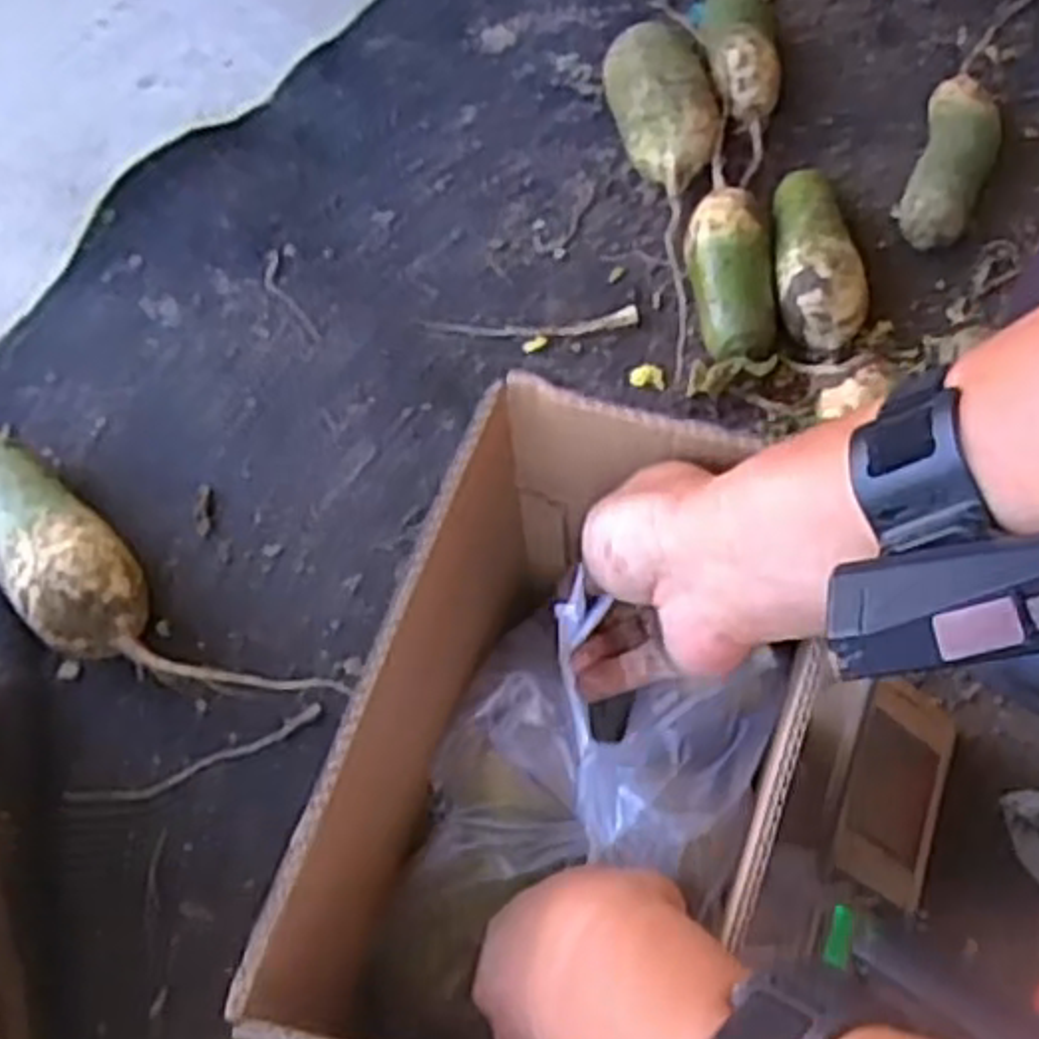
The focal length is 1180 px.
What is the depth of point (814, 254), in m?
0.906
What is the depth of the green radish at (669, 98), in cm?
97.0
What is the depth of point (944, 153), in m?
0.929
